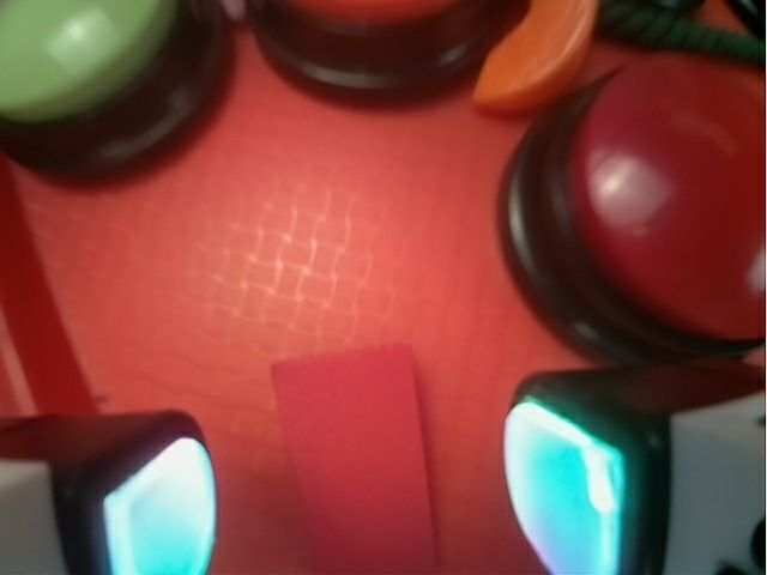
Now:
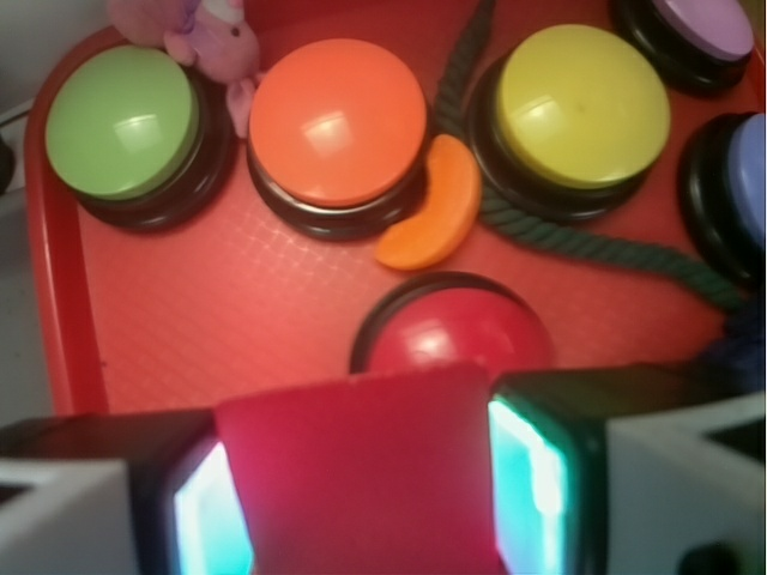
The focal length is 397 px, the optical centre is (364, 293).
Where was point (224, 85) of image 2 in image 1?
out of view
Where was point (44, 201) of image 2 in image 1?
out of view
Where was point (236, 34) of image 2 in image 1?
out of view
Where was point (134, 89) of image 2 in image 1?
out of view
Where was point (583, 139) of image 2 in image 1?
out of view
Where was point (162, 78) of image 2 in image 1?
out of view
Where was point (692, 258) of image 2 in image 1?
out of view
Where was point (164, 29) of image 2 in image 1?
out of view
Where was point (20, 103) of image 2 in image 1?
out of view
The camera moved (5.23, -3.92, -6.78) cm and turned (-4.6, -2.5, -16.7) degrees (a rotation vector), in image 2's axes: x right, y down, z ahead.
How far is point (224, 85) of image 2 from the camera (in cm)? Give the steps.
Same point in image 1: out of view, so can't triangulate
Estimated depth ~ 18.1 cm
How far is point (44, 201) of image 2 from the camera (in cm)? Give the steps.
Same point in image 1: out of view, so can't triangulate
Estimated depth ~ 18.4 cm
